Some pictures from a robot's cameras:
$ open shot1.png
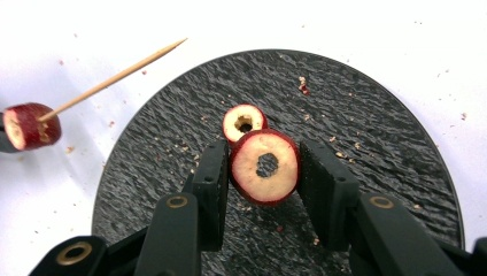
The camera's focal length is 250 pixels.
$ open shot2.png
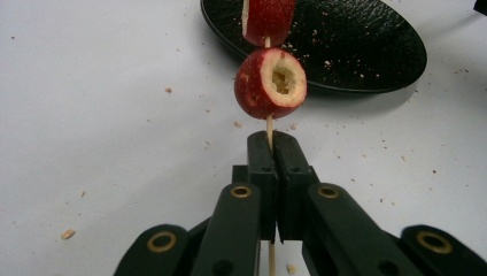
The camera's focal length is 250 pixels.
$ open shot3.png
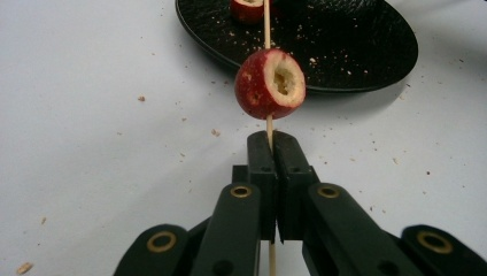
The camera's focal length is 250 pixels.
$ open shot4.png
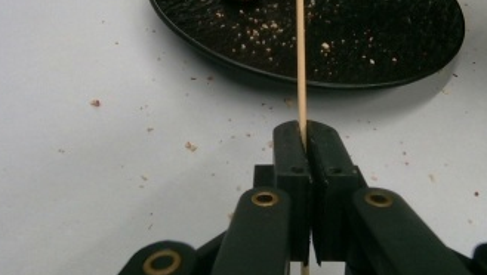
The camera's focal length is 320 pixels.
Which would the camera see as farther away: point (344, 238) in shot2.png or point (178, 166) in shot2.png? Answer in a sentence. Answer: Point (178, 166) in shot2.png is further away.
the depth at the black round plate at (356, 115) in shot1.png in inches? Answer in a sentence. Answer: That's 6 inches.
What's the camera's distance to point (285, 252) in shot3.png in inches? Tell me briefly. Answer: Somewhere near 4 inches.
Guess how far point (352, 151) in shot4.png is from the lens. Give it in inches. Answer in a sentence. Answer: It's roughly 6 inches from the lens.
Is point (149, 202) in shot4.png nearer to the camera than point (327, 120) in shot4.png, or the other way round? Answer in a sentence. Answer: Point (149, 202) in shot4.png sits closer.
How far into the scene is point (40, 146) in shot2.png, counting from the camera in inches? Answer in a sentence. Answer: I'd estimate 5 inches.
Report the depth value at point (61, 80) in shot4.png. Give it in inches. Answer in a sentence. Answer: It's roughly 7 inches from the lens.
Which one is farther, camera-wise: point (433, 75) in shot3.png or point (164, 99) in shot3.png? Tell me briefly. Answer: Looks like point (433, 75) in shot3.png.
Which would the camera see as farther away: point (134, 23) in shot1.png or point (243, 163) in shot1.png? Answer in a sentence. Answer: Point (134, 23) in shot1.png, it's more distant.
